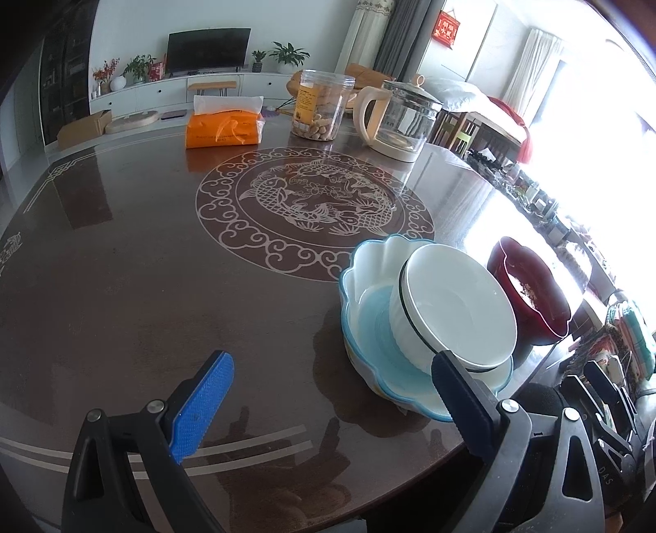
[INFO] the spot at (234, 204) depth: 294 mm
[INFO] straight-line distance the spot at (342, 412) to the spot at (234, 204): 266 mm
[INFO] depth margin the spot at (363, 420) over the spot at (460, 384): 93 mm
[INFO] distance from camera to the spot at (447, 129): 1798 mm
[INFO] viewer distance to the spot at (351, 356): 174 mm
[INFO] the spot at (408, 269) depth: 173 mm
